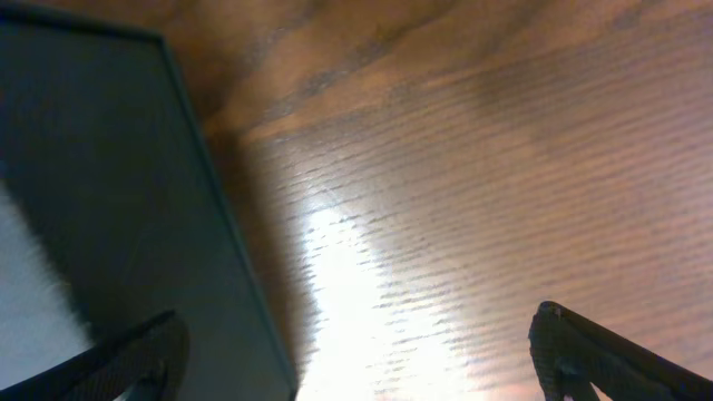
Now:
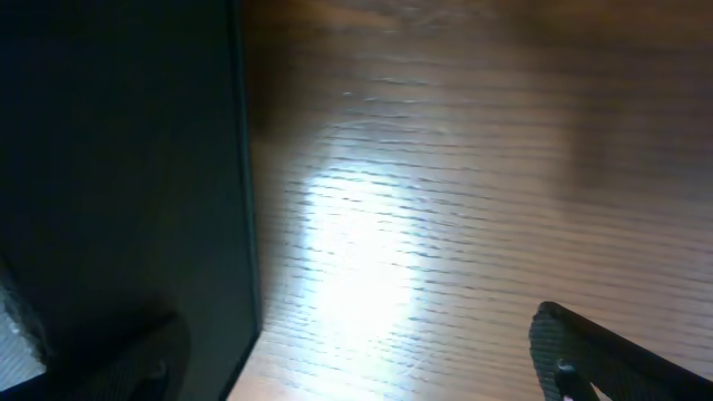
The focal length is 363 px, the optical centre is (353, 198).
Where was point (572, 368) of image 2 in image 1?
on the gripper
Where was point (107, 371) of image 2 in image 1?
on the gripper
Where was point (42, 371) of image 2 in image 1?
on the gripper
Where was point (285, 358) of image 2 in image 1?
out of view
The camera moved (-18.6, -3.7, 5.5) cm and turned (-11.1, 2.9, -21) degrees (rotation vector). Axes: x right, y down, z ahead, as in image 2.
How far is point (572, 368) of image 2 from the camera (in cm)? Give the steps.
In image 1: it moves with the camera, so can't triangulate
Depth ≈ 7.5 cm
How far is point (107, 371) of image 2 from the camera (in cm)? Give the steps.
In image 1: it moves with the camera, so can't triangulate
Depth ≈ 6.8 cm
